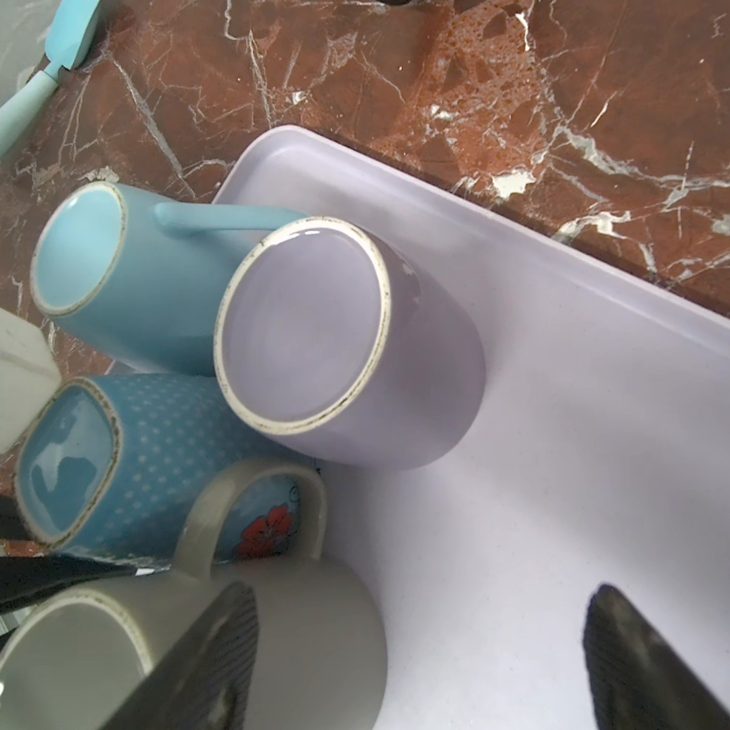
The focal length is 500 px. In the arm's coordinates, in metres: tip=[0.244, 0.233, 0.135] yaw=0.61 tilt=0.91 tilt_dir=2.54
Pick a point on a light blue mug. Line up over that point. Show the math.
Light blue mug: at (83, 259)
Where the gripper would land: (535, 563)
Error right in the picture ≈ -0.152 m
Error up in the picture ≈ 0.109 m
Picture right, in the arm's axes = (cos(yaw), sin(yaw)) = (cos(0.61), sin(0.61)) = (0.820, 0.573)
Picture up, in the arm's axes = (-sin(yaw), cos(yaw)) = (-0.573, 0.820)
Move = error right × picture right + error up × picture up = -0.152 × (0.820, 0.573) + 0.109 × (-0.573, 0.820) = (-0.187, 0.002) m
New position = tip + move = (0.244, 0.233) + (-0.187, 0.002) = (0.057, 0.235) m
Distance to move = √((-0.187)² + 0.002²) = 0.187 m
Lined up already (within 0.02 m)? 0.187 ≥ 0.02, so no
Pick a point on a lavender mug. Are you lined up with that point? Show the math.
Lavender mug: at (306, 327)
Where the gripper would land: (535, 563)
Error right in the picture ≈ -0.055 m
Error up in the picture ≈ 0.074 m
Picture right, in the arm's axes = (cos(yaw), sin(yaw)) = (cos(0.61), sin(0.61)) = (0.820, 0.573)
Picture up, in the arm's axes = (-sin(yaw), cos(yaw)) = (-0.573, 0.820)
Move = error right × picture right + error up × picture up = -0.055 × (0.820, 0.573) + 0.074 × (-0.573, 0.820) = (-0.088, 0.029) m
New position = tip + move = (0.244, 0.233) + (-0.088, 0.029) = (0.156, 0.262) m
Distance to move = √((-0.088)² + 0.029²) = 0.093 m
Lined up (within 0.02 m)? 0.093 ≥ 0.02, so no
